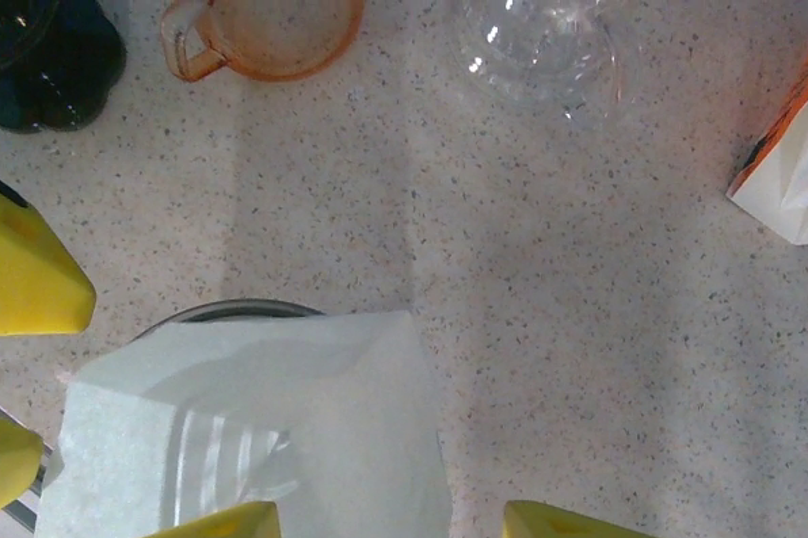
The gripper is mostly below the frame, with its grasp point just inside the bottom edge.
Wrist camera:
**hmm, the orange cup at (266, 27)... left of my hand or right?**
Left!

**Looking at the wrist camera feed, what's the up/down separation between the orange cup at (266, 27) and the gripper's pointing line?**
Go 9.6 cm up.

